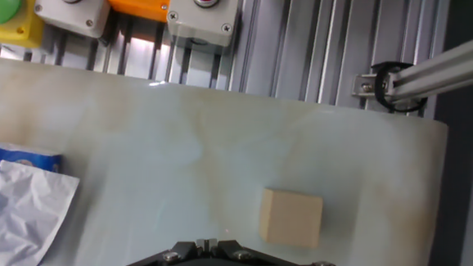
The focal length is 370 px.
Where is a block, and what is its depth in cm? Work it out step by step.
Pixel: (290, 209)
Opposite edges: (287, 244), (293, 192)
Size in the image = √((293 − 287)² + (244 − 192)²) = 52 px
Actual size ≈ 5.8 cm
Depth = focal length × actual size ÷ size in the image = 370 × 5.8 ÷ 52 = 41.3 cm
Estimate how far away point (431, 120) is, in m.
0.50
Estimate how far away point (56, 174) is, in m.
0.43
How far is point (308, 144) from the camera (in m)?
0.49
